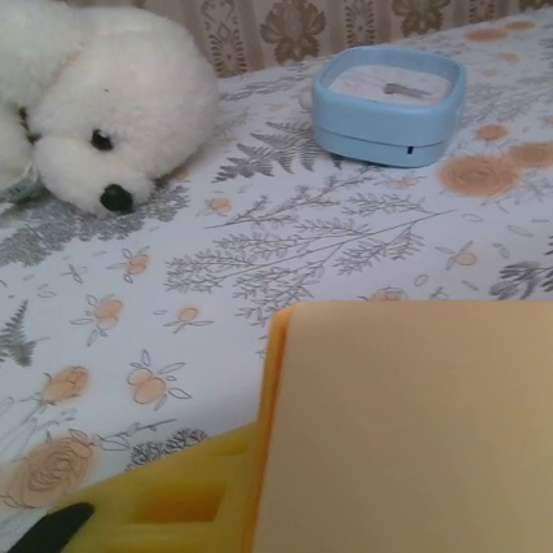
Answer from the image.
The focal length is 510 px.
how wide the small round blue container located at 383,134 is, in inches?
The span of the small round blue container located at 383,134 from edge to edge is 3.5 inches.
